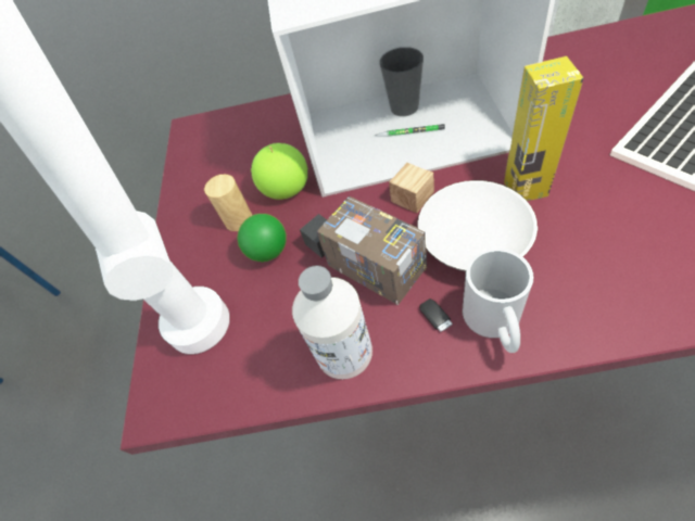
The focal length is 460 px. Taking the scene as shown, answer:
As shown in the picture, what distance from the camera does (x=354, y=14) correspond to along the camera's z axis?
488 millimetres

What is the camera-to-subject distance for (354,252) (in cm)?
53.9

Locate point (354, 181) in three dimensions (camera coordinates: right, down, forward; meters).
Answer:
(0.011, -0.121, 0.702)

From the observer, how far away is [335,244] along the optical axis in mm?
558

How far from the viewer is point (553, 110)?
0.51m

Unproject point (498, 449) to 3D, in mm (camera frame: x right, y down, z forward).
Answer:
(430, 538, 1294)

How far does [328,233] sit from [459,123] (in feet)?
1.09

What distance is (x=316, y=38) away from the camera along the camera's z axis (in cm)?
70.9

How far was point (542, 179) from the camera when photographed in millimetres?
603

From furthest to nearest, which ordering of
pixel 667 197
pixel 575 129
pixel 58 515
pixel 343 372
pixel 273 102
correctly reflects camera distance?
pixel 58 515, pixel 273 102, pixel 575 129, pixel 667 197, pixel 343 372

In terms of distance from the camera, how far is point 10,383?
1.68 m

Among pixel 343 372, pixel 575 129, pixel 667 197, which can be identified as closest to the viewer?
pixel 343 372

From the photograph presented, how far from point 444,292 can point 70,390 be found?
1.58m

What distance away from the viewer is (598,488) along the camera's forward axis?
1203mm

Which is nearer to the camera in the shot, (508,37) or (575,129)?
(508,37)

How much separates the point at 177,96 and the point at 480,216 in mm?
2415

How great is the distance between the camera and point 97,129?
2509 millimetres

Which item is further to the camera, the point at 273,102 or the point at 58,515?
the point at 58,515

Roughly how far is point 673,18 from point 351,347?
2.775 ft

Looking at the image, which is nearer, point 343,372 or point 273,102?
point 343,372

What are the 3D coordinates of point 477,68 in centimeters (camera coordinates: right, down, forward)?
(22.8, -33.6, 79.9)

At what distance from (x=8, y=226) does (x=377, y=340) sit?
2.33 meters

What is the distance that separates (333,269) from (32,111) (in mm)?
385
